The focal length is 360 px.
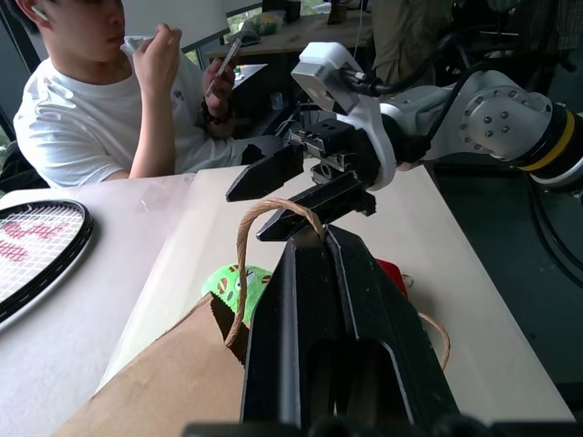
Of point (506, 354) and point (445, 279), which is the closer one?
point (506, 354)

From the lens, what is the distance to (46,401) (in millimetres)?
309

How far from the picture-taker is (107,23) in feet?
2.331

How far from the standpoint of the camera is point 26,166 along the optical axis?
0.779 metres

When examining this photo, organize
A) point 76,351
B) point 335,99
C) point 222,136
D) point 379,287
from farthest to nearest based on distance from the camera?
1. point 222,136
2. point 76,351
3. point 335,99
4. point 379,287

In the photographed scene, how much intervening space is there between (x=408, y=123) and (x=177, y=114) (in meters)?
0.749

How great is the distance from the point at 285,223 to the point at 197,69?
34.05 inches

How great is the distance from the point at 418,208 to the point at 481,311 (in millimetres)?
173

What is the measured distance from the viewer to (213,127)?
3.116 feet

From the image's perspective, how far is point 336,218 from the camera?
0.257m

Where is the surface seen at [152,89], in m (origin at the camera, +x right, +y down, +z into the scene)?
(-0.252, -0.241, 0.657)

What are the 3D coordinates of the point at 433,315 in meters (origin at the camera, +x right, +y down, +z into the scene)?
(0.131, 0.087, 0.329)

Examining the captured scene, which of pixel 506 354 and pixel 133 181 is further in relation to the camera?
pixel 133 181

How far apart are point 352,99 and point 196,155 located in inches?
28.64

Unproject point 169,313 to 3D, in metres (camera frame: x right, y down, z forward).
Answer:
(-0.128, 0.099, 0.383)

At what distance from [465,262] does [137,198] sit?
50.3 centimetres

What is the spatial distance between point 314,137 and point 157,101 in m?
0.517

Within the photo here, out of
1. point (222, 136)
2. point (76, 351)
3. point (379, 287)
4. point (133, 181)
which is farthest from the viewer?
point (222, 136)

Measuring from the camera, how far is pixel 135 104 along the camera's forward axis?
830 millimetres

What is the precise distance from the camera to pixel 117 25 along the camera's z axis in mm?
727

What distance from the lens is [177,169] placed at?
85.6cm

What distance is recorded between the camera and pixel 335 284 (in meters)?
0.071

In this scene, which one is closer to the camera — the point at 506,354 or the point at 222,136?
the point at 506,354
